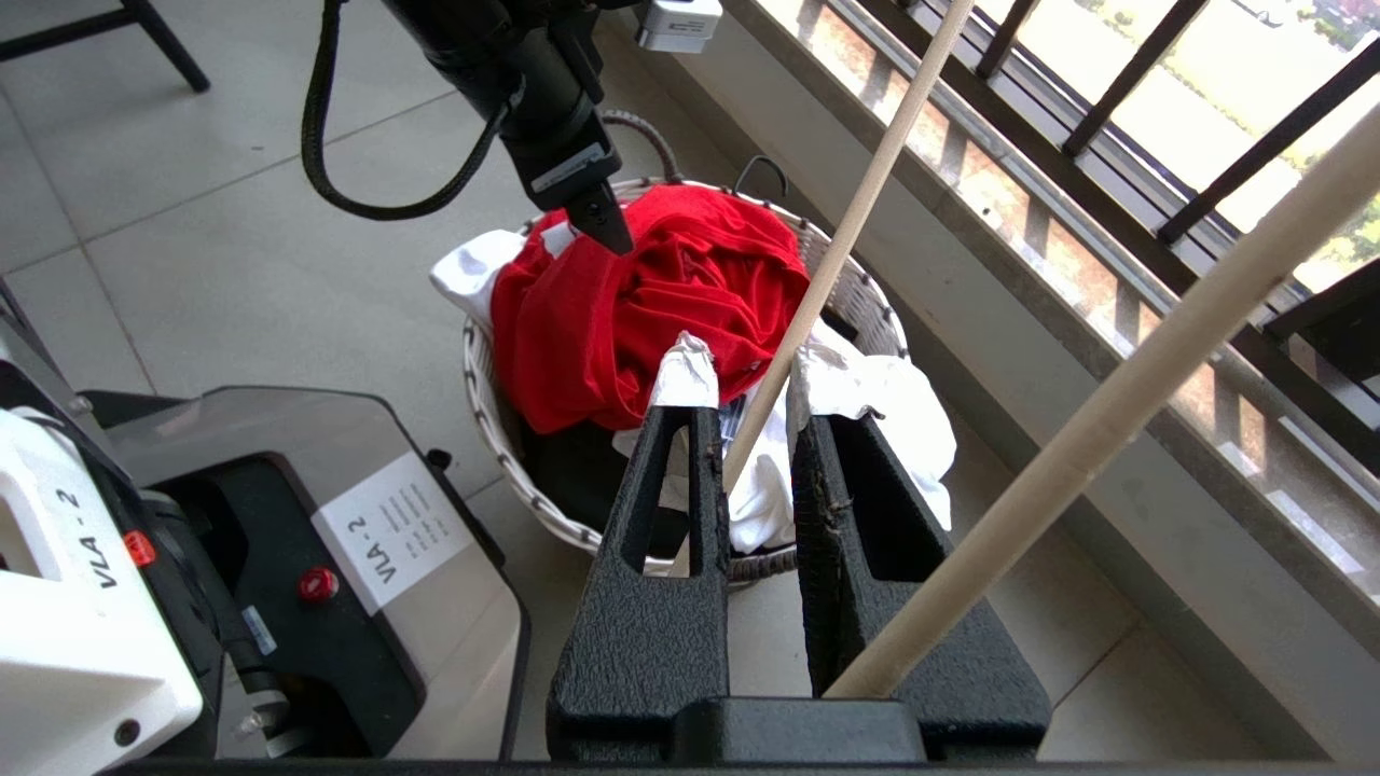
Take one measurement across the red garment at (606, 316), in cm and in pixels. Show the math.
Real size: about 25.3 cm
Edge pixels: (494, 345), (803, 267)
Size in pixels = sqrt((803 - 494)^2 + (345 - 267)^2) = 319 px
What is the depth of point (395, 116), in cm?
106.9
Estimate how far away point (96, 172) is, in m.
0.989
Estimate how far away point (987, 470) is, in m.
0.924
